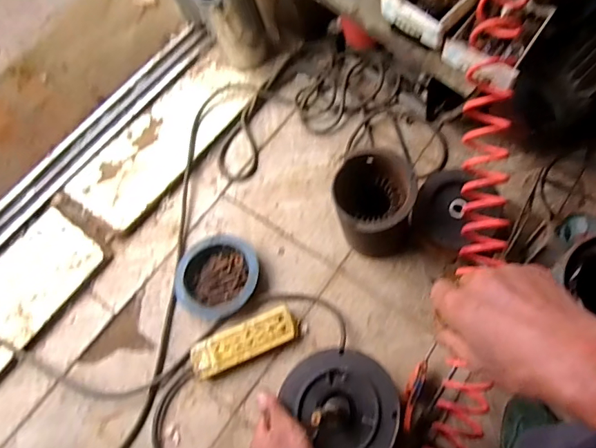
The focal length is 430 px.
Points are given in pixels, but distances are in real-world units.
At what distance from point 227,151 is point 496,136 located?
0.59 metres

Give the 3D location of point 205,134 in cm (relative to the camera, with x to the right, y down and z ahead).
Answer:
(-19.9, -20.4, 102.4)

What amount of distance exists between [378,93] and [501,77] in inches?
14.43

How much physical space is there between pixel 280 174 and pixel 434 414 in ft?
1.85

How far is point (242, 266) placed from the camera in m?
0.88

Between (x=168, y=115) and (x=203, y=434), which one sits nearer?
(x=203, y=434)

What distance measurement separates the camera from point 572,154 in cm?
79.0

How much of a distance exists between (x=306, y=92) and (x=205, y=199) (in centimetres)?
33.5

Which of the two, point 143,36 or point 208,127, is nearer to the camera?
point 208,127

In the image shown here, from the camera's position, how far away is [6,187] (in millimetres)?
1069

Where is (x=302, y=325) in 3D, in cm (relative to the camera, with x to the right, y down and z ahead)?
(1.5, 19.0, 82.1)

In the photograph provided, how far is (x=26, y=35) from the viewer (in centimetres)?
115.6

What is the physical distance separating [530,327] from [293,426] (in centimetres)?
33.3

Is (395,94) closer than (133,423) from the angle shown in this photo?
No

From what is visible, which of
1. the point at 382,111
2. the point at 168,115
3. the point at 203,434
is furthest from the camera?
the point at 168,115

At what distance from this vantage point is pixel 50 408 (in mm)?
880

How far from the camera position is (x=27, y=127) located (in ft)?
3.63

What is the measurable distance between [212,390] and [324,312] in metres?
0.24

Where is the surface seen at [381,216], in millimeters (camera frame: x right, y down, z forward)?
(146, -13, 718)

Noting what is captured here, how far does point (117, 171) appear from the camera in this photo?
3.396ft

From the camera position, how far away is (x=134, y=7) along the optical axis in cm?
117.9

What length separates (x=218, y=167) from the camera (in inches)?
39.05

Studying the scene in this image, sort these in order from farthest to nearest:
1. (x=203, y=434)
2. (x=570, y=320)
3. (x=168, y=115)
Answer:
(x=168, y=115), (x=203, y=434), (x=570, y=320)
